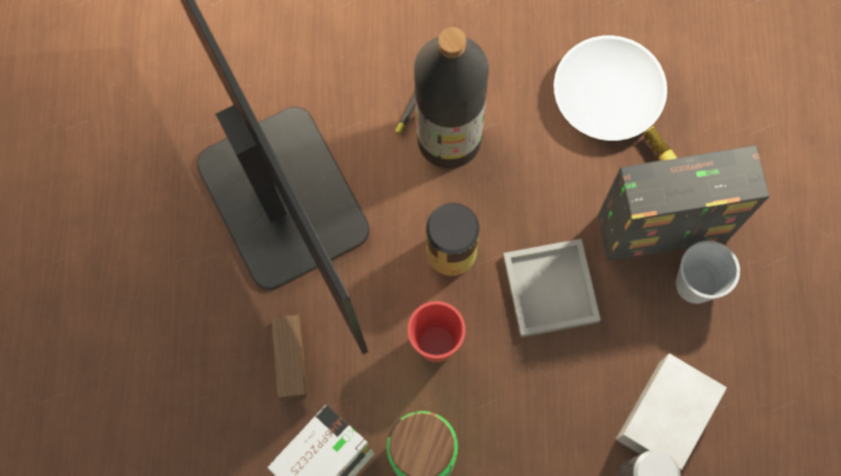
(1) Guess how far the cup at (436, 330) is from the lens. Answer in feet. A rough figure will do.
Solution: 5
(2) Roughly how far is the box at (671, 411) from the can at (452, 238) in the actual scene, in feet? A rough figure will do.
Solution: 1
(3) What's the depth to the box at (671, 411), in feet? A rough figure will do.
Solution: 5
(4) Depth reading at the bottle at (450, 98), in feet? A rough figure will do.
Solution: 4
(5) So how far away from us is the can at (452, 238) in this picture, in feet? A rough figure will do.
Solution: 5
